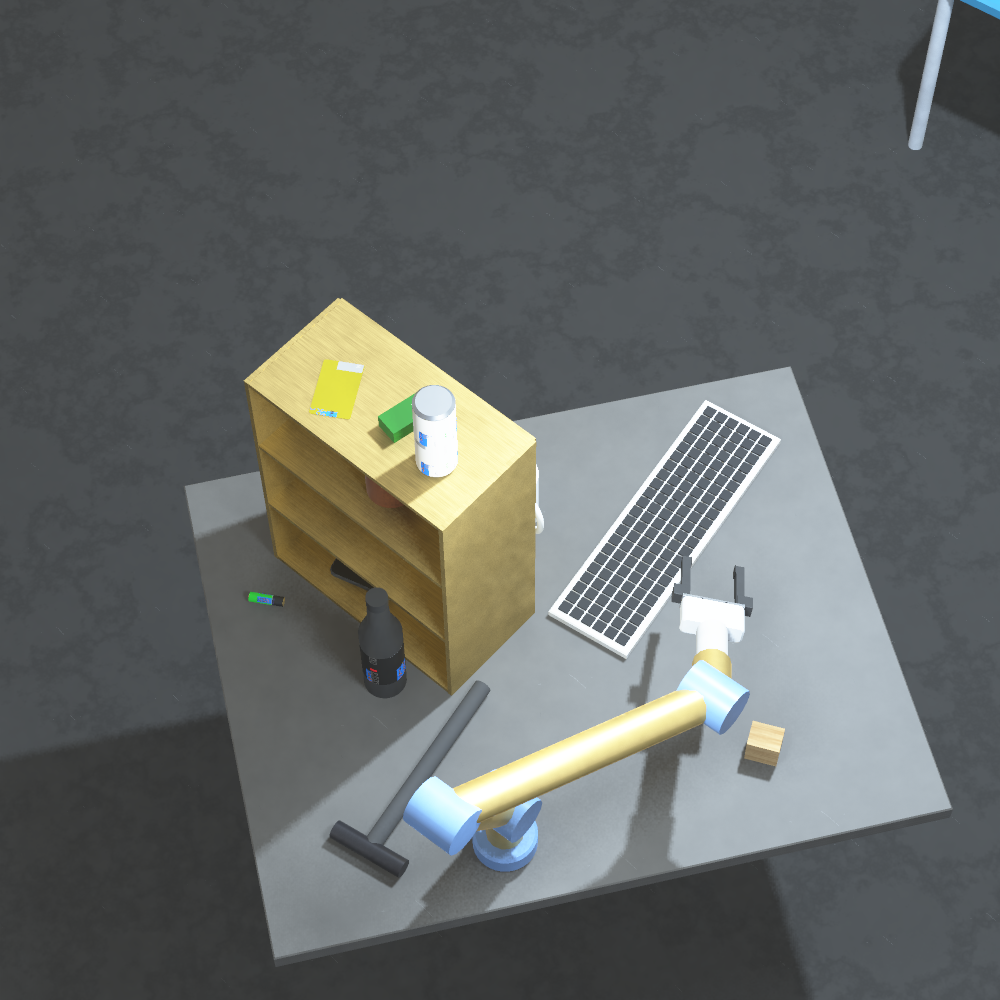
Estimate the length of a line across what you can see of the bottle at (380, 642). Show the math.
Real size ≈ 5.9 cm
Opposite edges: (359, 644), (403, 640)
Apparent size = sqrt((403 - 359)^2 + (644 - 640)^2) = 44 px
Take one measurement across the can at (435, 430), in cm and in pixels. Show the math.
Real size ≈ 5.1 cm
Opposite edges: (414, 432), (456, 430)
Apparent size = sqrt((456 - 414)^2 + (432 - 430)^2) = 42 px
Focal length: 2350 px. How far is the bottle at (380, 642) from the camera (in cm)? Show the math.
Depth = focal length * real size / apparent size = 2350 * 5.9 / 44 = 315.1 cm
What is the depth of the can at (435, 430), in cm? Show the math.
Depth = focal length * real size / apparent size = 2350 * 5.1 / 42 = 285.4 cm
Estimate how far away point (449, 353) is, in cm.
435.9
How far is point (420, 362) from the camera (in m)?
3.03
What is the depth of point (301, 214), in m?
4.54
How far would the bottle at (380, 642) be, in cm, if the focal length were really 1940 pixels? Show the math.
Depth = focal length * real size / apparent size = 1940 * 5.9 / 44 = 260.1 cm
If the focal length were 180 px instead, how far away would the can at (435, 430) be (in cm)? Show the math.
Depth = focal length * real size / apparent size = 180 * 5.1 / 42 = 21.9 cm
